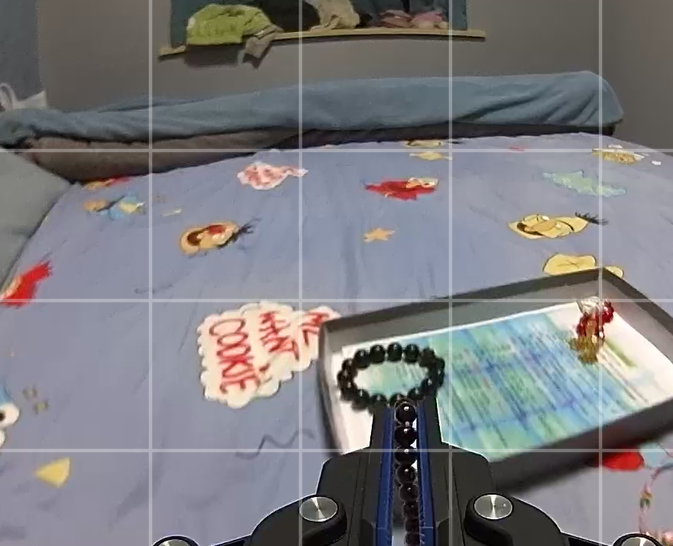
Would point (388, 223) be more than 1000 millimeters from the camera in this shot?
no
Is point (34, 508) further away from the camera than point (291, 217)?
no
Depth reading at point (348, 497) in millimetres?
81
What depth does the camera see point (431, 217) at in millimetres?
697
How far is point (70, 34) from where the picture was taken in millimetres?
1848
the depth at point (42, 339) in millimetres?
456
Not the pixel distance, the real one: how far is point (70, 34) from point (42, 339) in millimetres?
2122
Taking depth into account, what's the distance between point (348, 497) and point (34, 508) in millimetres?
323
